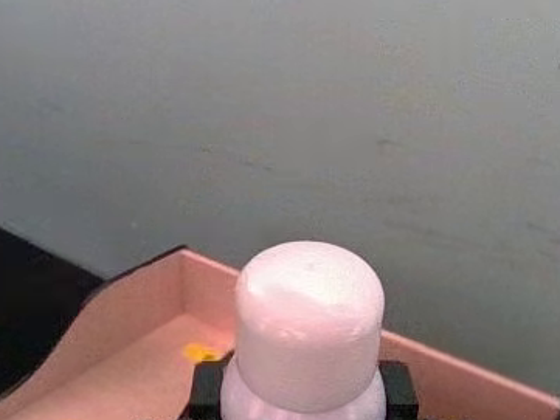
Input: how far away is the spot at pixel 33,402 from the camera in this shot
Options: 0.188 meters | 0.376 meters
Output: 0.376 meters
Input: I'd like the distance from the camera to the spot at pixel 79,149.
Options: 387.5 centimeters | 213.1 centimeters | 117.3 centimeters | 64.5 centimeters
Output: 64.5 centimeters
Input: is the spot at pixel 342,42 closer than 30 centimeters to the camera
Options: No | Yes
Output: No
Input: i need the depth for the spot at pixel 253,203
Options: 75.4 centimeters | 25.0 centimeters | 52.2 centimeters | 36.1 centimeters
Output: 52.2 centimeters
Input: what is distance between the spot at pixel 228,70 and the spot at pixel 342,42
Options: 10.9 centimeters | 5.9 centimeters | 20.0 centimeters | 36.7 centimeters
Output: 10.9 centimeters
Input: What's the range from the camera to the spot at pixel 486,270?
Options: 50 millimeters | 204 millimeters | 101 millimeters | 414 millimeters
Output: 414 millimeters
